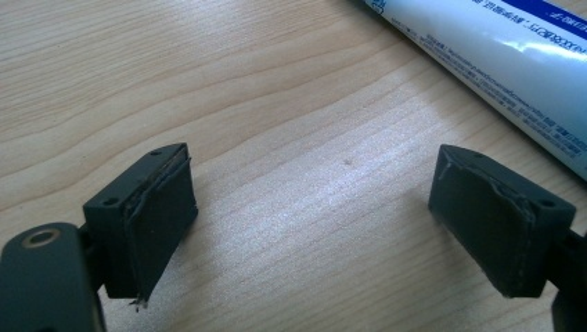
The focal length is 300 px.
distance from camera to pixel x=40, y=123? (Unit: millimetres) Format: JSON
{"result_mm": 117}

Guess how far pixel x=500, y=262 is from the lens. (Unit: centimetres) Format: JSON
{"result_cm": 6.2}

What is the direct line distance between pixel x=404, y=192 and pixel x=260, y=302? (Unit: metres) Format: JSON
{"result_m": 0.062}

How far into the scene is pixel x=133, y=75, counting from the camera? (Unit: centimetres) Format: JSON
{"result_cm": 12.7}

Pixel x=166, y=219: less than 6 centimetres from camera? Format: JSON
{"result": false}

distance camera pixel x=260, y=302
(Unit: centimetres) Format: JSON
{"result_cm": 9.3}

